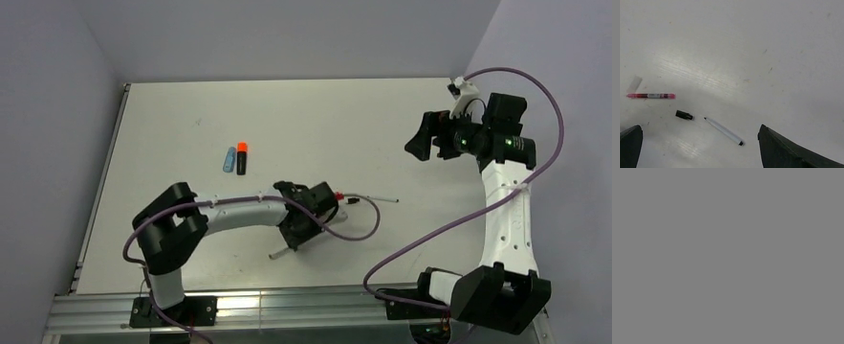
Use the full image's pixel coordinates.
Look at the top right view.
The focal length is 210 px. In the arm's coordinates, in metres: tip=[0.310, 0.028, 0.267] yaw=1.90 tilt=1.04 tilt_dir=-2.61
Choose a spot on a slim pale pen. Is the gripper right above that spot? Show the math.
Slim pale pen: at (724, 130)
Spot straight below the gripper: (749, 131)
Gap right in the image: about -0.047 m
Gap up in the image: about 0.001 m
Image right, in the arm's axes = (cos(yaw), sin(yaw)) = (cos(1.90), sin(1.90)) = (-0.323, 0.946)
Image up, in the arm's axes = (-sin(yaw), cos(yaw)) = (-0.946, -0.323)
Move = gap right * image right + gap up * image up = -0.047 * (-0.323, 0.946) + 0.001 * (-0.946, -0.323) = (0.014, -0.045) m
New position = tip + move = (0.310, 0.028) + (0.014, -0.045) = (0.324, -0.017) m
Distance to move = sqrt(0.014^2 + (-0.045)^2) = 0.047 m
Lined up (within 0.02 m)? 0.047 >= 0.02, so no
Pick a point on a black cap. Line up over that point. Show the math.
Black cap: at (685, 114)
Spot straight below the gripper: (749, 131)
Gap right in the image: about -0.123 m
Gap up in the image: about 0.033 m
Image right, in the arm's axes = (cos(yaw), sin(yaw)) = (cos(1.90), sin(1.90)) = (-0.323, 0.946)
Image up, in the arm's axes = (-sin(yaw), cos(yaw)) = (-0.946, -0.323)
Move = gap right * image right + gap up * image up = -0.123 * (-0.323, 0.946) + 0.033 * (-0.946, -0.323) = (0.009, -0.127) m
New position = tip + move = (0.310, 0.028) + (0.009, -0.127) = (0.319, -0.099) m
Distance to move = sqrt(0.009^2 + (-0.127)^2) = 0.127 m
Lined up before the move (within 0.02 m)? 0.127 >= 0.02, so no
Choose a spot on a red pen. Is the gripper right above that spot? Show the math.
Red pen: at (651, 95)
Spot straight below the gripper: (749, 131)
Gap right in the image: about -0.202 m
Gap up in the image: about 0.075 m
Image right, in the arm's axes = (cos(yaw), sin(yaw)) = (cos(1.90), sin(1.90)) = (-0.323, 0.946)
Image up, in the arm's axes = (-sin(yaw), cos(yaw)) = (-0.946, -0.323)
Move = gap right * image right + gap up * image up = -0.202 * (-0.323, 0.946) + 0.075 * (-0.946, -0.323) = (-0.006, -0.215) m
New position = tip + move = (0.310, 0.028) + (-0.006, -0.215) = (0.304, -0.187) m
Distance to move = sqrt((-0.006)^2 + (-0.215)^2) = 0.215 m
Lined up (within 0.02 m)? 0.215 >= 0.02, so no
